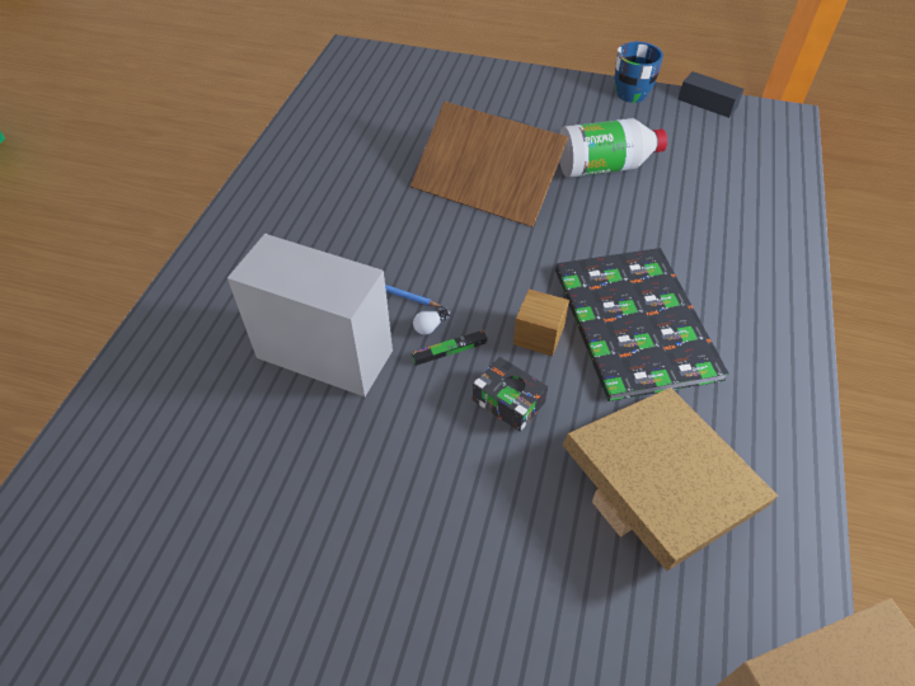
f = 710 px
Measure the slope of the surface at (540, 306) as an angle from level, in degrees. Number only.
0
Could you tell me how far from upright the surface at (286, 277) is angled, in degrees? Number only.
90
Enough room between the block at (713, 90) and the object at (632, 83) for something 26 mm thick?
Yes
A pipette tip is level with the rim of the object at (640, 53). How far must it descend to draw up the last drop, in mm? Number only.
64
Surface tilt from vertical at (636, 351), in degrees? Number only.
90
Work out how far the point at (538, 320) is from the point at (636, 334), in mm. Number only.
116
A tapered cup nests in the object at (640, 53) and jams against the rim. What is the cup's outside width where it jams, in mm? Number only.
59
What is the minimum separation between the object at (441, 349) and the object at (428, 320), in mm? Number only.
18
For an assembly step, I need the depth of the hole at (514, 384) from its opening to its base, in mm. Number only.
5
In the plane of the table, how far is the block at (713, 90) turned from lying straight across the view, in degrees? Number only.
35
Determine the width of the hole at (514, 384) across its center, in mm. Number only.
23
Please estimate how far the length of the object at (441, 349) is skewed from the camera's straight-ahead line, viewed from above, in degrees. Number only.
68
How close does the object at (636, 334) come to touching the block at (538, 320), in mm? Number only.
15
